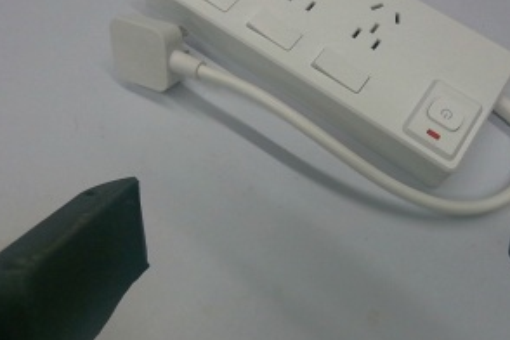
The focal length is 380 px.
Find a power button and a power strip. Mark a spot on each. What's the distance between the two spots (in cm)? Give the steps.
Power button: pixel (446, 111), depth ≈ 19.1 cm
Power strip: pixel (354, 49), depth ≈ 20.5 cm
Difference across the image ≈ 5.7 cm
Depth difference = 20.5 - 19.1 = 1.4 cm
Straight-line distance = sqrt(difference across the image^2 + depth difference^2) = sqrt(5.7^2 + 1.4^2) = 5.9 cm
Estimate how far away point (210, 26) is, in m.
0.213
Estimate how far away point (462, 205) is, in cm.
18.9
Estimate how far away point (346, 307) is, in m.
0.182
